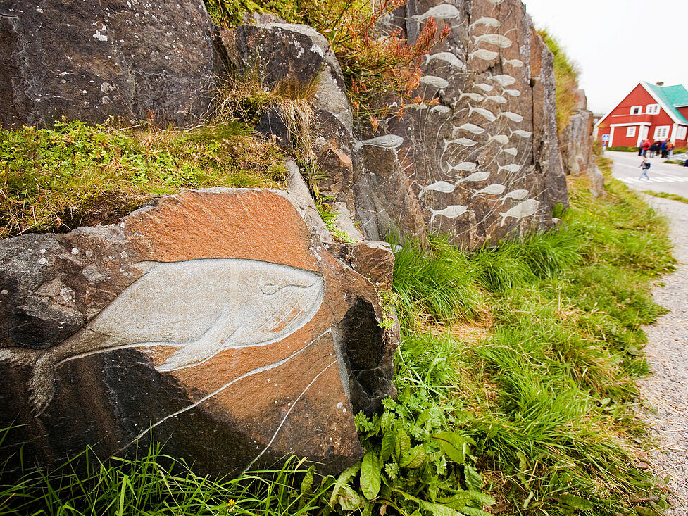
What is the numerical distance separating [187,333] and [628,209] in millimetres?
8089

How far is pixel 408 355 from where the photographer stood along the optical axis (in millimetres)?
2658

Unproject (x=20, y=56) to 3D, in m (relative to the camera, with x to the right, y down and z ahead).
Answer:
(-1.53, -0.96, 1.76)

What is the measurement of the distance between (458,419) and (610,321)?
7.66ft

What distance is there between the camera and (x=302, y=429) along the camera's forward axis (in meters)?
1.79

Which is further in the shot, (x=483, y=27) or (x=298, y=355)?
(x=483, y=27)

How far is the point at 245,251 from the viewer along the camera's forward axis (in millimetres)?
1676

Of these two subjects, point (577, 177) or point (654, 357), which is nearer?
point (654, 357)

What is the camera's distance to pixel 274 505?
1684 mm

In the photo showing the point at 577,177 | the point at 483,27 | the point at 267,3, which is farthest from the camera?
the point at 577,177

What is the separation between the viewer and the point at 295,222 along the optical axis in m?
1.83

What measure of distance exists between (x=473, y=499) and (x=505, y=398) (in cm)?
92

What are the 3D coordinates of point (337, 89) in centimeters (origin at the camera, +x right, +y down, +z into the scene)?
(-5, -130, 281)

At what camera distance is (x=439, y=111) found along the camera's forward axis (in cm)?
381

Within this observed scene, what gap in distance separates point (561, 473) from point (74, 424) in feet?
8.28

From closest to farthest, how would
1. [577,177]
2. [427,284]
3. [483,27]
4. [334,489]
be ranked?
[334,489]
[427,284]
[483,27]
[577,177]

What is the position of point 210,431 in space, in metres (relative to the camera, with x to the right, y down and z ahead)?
(-0.57, 0.75, 1.59)

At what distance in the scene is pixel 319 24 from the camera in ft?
9.81

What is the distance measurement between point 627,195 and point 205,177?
922 cm

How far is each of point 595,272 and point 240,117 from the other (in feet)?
14.3

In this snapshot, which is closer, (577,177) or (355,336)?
(355,336)

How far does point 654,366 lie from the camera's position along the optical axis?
3097 millimetres

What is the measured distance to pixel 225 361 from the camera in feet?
5.27
